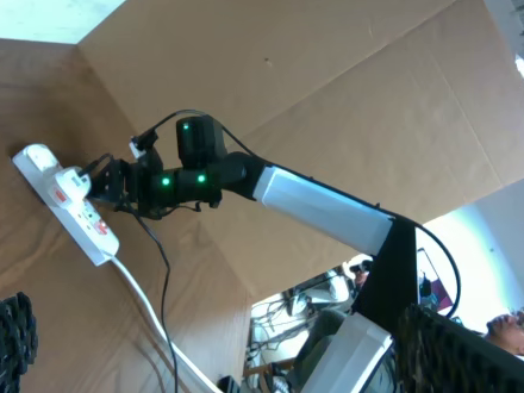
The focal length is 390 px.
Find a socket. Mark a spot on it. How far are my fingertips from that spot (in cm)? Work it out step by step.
Where the fingertips would meet: at (213, 325), depth: about 9.5 cm
Socket: at (72, 200), depth: about 54.8 cm
Forward = object depth - fingertip depth = 54.8 - 9.5 = 45.3 cm
Right of the fingertips: about -20.5 cm
Down from the fingertips: about -1.7 cm
Straight-line distance = sqrt(forward^2 + right^2 + down^2) = sqrt(45.3^2 + (-20.5)^2 + (-1.7)^2) = 49.8 cm
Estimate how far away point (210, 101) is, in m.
0.921
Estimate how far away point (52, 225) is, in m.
0.562
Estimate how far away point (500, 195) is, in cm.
319.7
